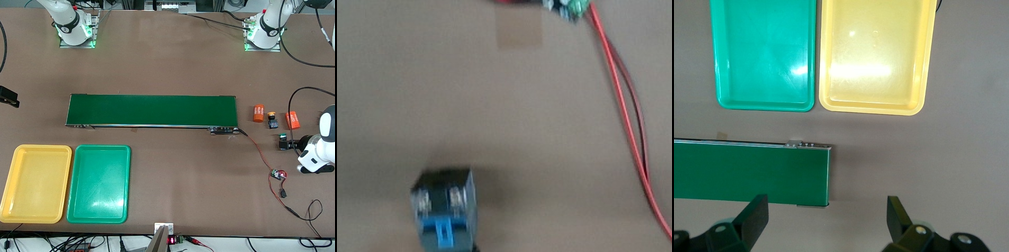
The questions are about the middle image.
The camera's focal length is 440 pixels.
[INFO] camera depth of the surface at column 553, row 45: 23 centimeters
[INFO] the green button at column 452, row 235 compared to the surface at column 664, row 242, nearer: The green button at column 452, row 235
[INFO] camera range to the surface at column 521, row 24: 23 centimeters
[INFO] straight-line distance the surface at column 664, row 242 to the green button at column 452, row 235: 14 centimeters
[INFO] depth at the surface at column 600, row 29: 23 centimeters
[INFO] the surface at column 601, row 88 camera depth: 24 centimeters
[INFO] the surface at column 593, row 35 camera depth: 23 centimeters
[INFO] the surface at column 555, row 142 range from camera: 25 centimeters
